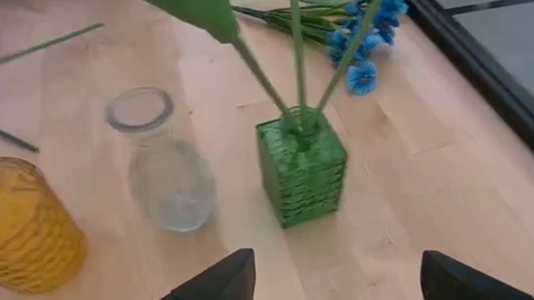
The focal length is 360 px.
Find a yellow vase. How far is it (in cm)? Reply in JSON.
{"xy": [6, 226], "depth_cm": 20.4}
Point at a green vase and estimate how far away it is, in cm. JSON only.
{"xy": [301, 166], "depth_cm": 24.2}
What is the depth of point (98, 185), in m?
0.311
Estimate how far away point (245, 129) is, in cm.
35.3
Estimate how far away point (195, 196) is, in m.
0.264
